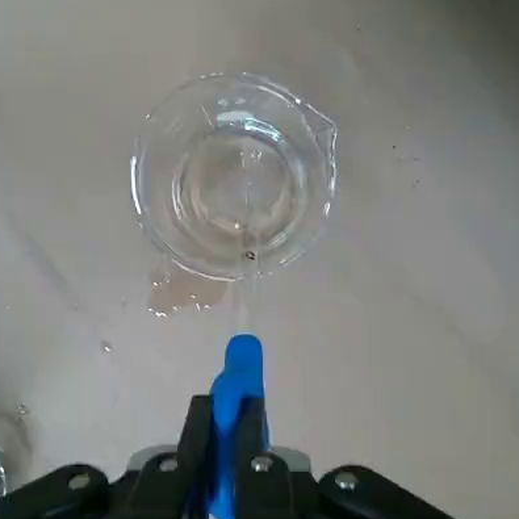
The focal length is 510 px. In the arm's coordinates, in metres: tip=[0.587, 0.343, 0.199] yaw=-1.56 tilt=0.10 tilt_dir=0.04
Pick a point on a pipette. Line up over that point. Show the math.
Pipette: at (247, 301)
Going straight down, the gripper lands at: (247, 318)
Gap right in the image ≈ 0.000 m
Gap up in the image ≈ 0.012 m
Image right, in the arm's axes = (cos(yaw), sin(yaw)) = (cos(-1.56), sin(-1.56)) = (0.011, -1.000)
Image up, in the arm's axes = (-sin(yaw), cos(yaw)) = (1.000, 0.011)
Move = gap right * image right + gap up * image up = 0.000 * (0.011, -1.000) + 0.012 * (1.000, 0.011) = (0.012, 0.000) m
Target = tip + move = (0.587, 0.343) + (0.012, 0.000) = (0.599, 0.343) m
Length of the move = sqrt(0.012^2 + 0.000^2) = 0.012 m
Lined up to begin with (within 0.02 m)? 0.012 < 0.02, so yes
